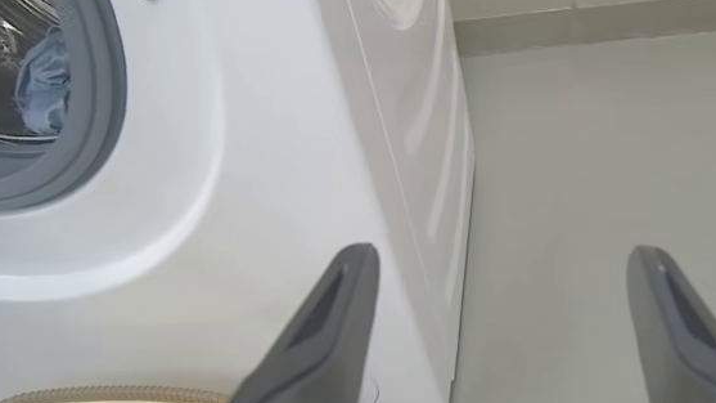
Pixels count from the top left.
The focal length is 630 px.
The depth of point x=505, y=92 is 37.5 inches.
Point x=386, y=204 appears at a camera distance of 16.8 inches.
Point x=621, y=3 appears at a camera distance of 36.9 inches.
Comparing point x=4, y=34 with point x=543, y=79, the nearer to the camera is point x=4, y=34.
